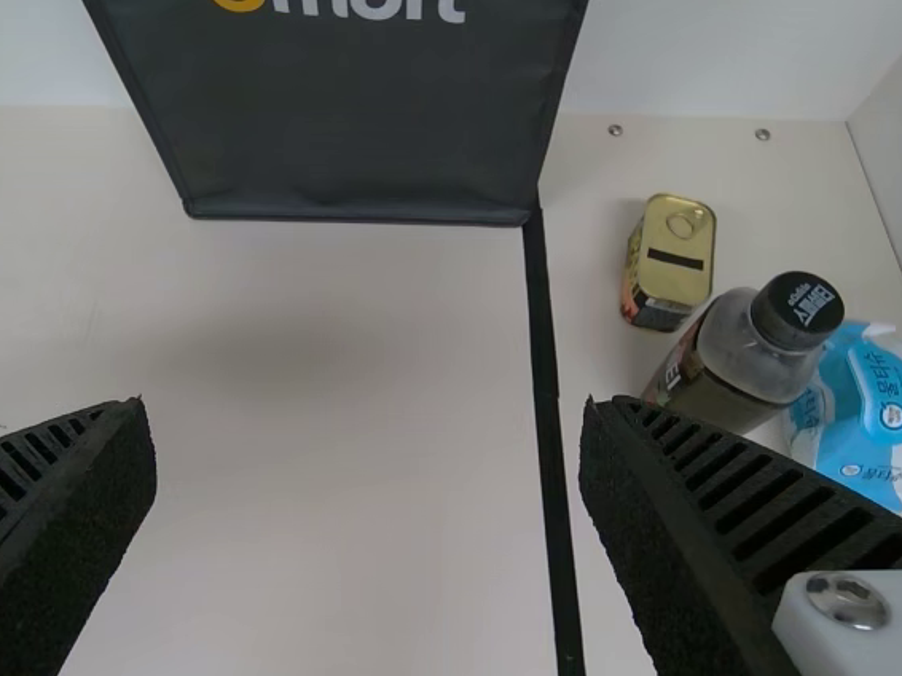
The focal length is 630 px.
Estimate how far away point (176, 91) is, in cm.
41.9
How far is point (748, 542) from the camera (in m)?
0.076
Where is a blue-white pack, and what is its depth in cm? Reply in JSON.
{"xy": [851, 428], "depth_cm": 40.7}
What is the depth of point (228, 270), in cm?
51.4
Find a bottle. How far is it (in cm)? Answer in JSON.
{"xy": [741, 364], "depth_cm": 34.2}
